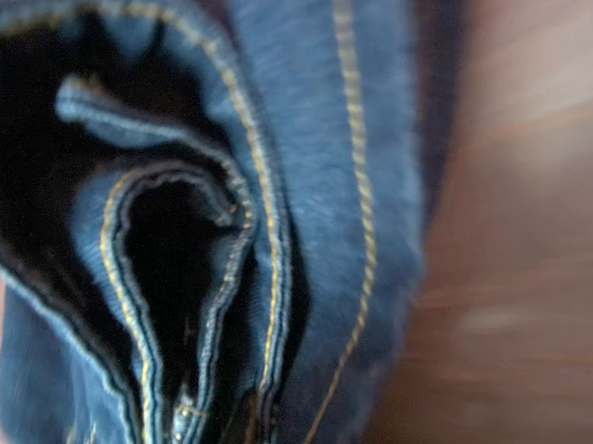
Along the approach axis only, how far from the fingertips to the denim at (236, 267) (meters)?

About 0.018 meters

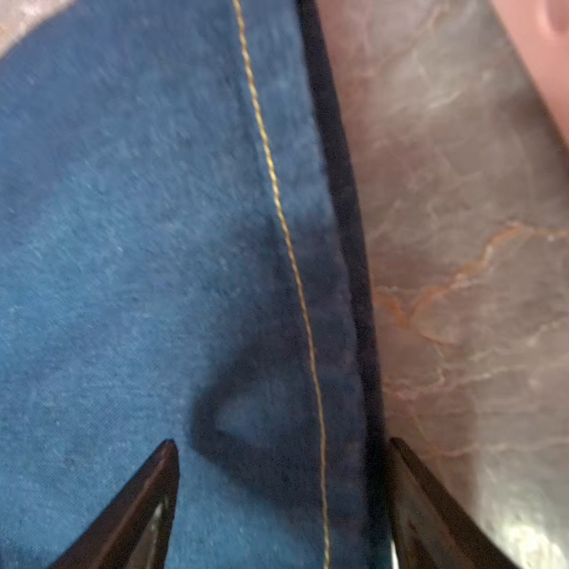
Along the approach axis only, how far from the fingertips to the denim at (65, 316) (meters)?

About 0.033 meters

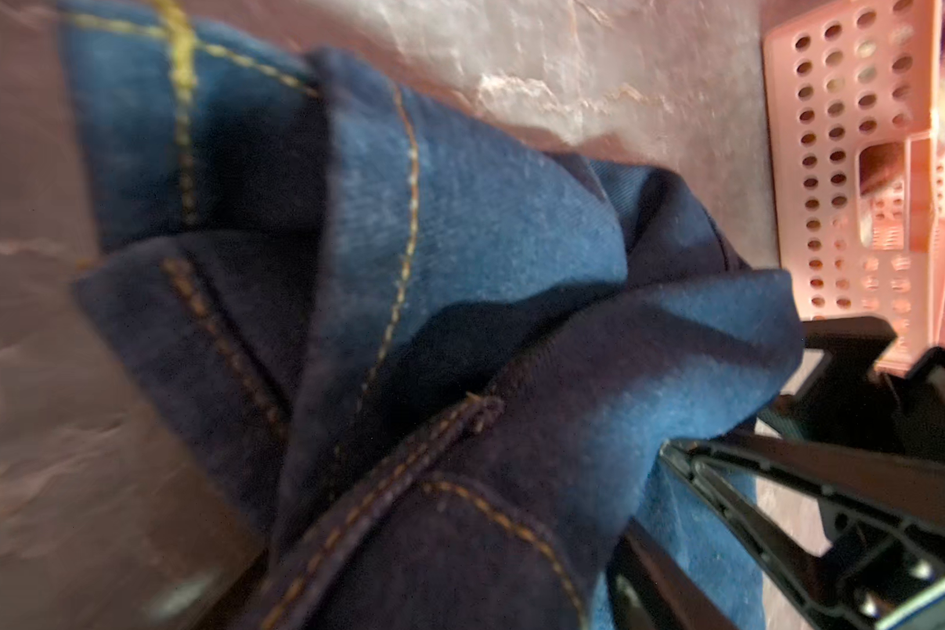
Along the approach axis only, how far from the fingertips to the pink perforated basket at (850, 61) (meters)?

About 0.222 meters

